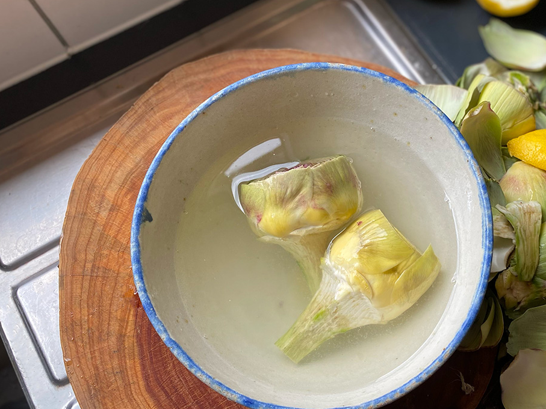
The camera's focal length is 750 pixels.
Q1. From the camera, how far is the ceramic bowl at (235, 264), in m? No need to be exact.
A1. Roughly 0.47 metres.

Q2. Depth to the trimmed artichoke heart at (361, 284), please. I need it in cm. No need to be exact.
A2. Depth: 45 centimetres.

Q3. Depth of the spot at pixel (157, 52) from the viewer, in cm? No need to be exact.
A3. 62 centimetres from the camera.

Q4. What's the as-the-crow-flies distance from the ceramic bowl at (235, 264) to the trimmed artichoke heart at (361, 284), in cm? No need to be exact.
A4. 8 centimetres or so.

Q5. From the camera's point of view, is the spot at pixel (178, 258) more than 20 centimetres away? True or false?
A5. True.

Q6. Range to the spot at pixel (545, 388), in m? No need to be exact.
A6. The depth is 0.46 metres.

